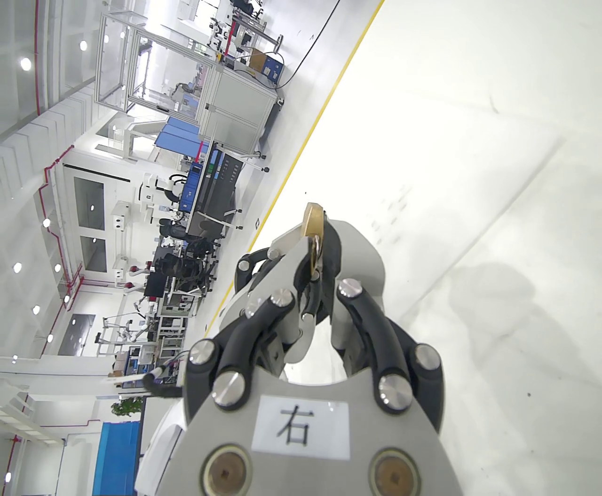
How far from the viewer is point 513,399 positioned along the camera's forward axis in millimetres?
148

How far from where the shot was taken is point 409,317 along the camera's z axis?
221 mm

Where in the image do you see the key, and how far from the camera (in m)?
(317,249), 0.120 m

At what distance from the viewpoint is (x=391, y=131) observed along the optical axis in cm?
27.6

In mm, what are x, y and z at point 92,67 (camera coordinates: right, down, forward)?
(-4249, -3352, 3961)

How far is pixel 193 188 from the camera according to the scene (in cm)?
316.3

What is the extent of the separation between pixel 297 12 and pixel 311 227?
447.1 centimetres

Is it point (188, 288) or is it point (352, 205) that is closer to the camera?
point (352, 205)

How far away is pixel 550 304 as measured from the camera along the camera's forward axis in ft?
0.464

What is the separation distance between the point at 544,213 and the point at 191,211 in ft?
12.143

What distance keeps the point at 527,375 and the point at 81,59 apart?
663.6 cm

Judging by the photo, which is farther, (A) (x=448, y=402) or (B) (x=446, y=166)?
(B) (x=446, y=166)

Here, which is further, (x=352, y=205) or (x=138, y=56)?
(x=138, y=56)

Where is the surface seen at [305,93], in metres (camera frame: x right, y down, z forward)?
(0.001, -1.536, 2.368)

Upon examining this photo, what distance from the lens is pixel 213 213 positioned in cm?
354.4

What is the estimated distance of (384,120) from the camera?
11.28 inches

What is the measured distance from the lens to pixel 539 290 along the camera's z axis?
0.482ft

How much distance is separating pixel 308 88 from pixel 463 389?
2760mm
